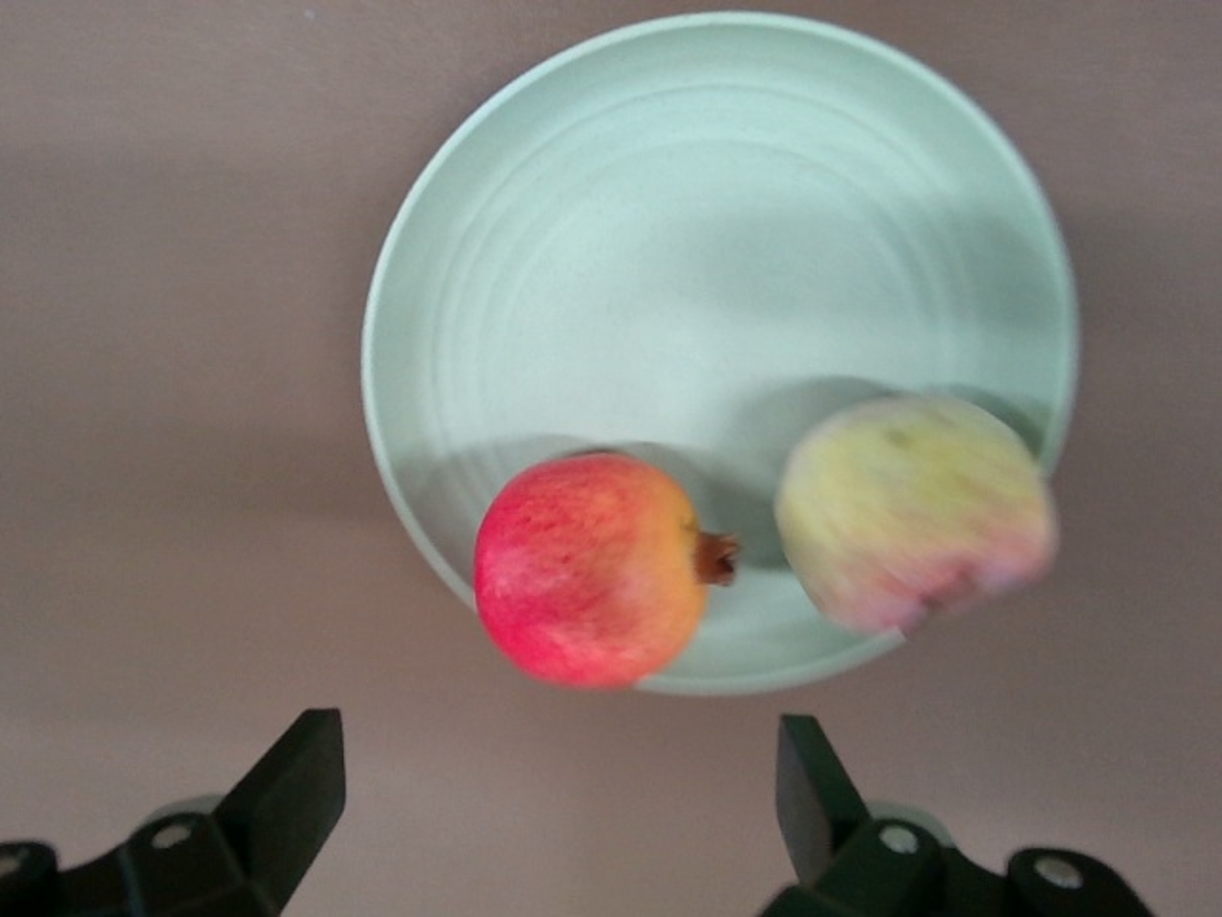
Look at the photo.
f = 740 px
Q1. Cropping away the half of the image with the peach seen at (x=917, y=514), which half would be kept, right or left?
A1. left

Q2. If paper is unrolled rightward across the image from beyond both, which of the red apple-like fruit seen at (x=587, y=593) or the peach seen at (x=917, y=514) vanishes under it second?
A2. the peach

